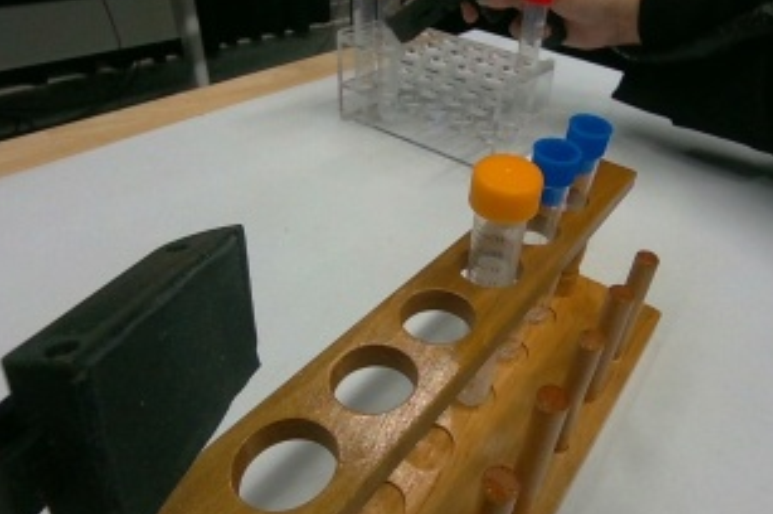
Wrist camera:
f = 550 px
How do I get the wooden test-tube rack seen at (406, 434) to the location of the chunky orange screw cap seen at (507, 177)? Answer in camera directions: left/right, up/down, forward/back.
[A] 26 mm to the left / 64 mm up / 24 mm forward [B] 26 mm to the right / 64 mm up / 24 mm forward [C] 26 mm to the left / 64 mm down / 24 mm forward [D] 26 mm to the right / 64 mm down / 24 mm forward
B
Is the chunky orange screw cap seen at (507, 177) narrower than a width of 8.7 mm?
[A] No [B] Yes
A
